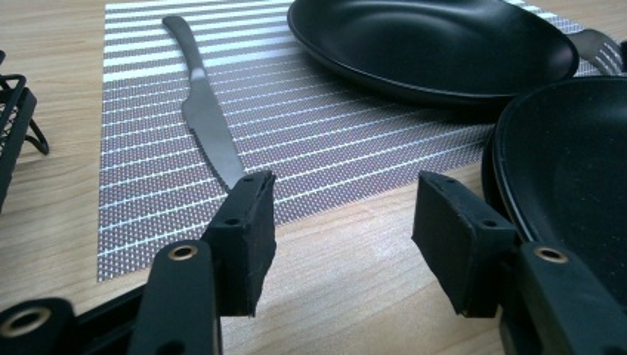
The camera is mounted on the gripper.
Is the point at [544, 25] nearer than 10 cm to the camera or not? Nope
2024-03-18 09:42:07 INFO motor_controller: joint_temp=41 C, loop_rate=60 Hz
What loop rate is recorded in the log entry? 60 Hz
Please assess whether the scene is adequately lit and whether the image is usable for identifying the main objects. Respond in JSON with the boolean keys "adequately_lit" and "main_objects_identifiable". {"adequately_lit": true, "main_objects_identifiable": true}
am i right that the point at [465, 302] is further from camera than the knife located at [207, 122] Nope
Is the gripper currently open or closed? It is open.
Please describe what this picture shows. The picture shows a dark robotic gripper above a light wooden surface, with a knife and black dishware on and around a striped woven placemat.
